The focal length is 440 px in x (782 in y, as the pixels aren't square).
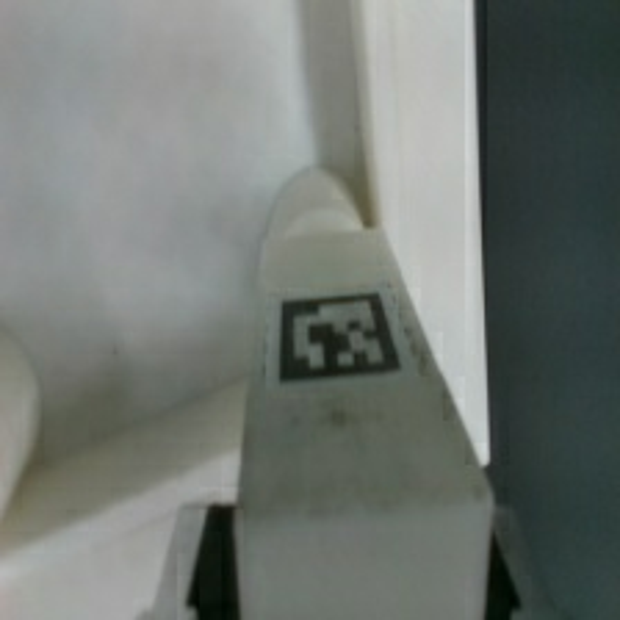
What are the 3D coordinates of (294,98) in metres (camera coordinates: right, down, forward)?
(-0.006, -0.037, 0.137)

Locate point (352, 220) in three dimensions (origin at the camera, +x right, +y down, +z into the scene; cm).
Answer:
(1.1, -1.4, 12.4)

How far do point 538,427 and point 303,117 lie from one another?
0.118 m

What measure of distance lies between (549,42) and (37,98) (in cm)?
16.1

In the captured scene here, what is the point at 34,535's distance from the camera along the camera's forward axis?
0.450 ft

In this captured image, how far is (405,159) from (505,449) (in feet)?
0.315

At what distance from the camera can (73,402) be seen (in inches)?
6.06

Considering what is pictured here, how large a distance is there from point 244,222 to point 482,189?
3.23 inches

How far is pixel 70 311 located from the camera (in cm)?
14.7

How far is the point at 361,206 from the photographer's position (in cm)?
14.3

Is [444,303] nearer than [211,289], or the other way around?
[444,303]

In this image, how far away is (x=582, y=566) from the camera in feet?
0.637

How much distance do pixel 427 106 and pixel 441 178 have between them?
0.040 ft

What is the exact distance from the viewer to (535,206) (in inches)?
6.11

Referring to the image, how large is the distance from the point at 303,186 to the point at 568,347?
0.111 m

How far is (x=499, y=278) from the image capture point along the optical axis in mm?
160

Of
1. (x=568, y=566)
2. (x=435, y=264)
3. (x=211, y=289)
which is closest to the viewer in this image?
(x=435, y=264)

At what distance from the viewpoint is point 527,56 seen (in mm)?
143

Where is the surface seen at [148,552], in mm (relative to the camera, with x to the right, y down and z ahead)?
(-53, 44, 140)

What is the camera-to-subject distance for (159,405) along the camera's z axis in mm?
157

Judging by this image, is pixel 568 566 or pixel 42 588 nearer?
pixel 42 588

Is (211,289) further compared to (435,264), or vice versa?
(211,289)

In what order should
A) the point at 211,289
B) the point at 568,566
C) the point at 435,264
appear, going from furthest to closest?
the point at 568,566, the point at 211,289, the point at 435,264
